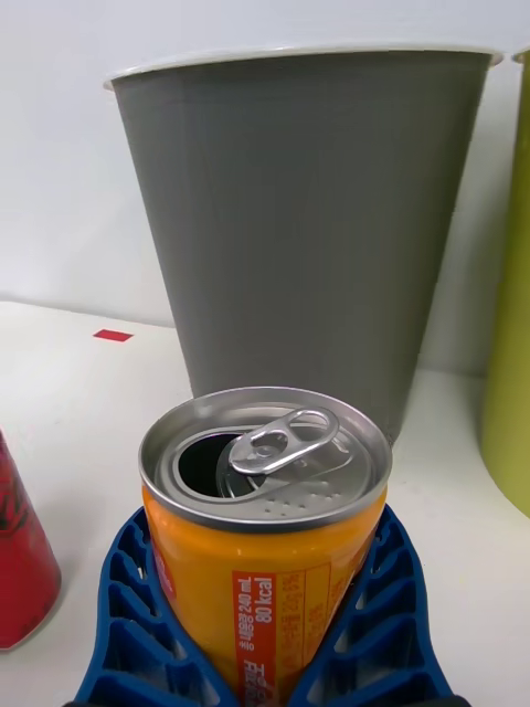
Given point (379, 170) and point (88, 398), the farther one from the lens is point (88, 398).
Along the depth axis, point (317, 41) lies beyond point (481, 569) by 8.9 cm.
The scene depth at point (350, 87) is 15.8 cm.
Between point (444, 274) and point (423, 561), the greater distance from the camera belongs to point (444, 274).
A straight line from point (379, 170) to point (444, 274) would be 20.1 cm long.
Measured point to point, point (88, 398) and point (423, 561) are 29.1 cm apart.
